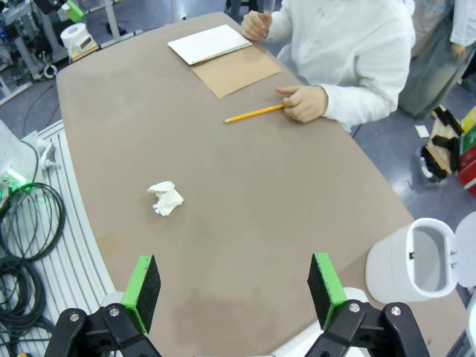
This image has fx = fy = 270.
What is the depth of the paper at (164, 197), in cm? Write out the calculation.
Physical size ~ 5.5 cm
Edge pixels: (156, 184), (172, 210)
Size in pixels = sqrt((172 - 156)**2 + (210 - 184)**2) = 31 px
Depth = focal length * physical size / size in pixels = 270 * 5.5 / 31 = 47.9 cm
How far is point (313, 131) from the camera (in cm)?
60.0
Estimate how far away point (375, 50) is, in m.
0.540
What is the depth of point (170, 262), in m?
0.452
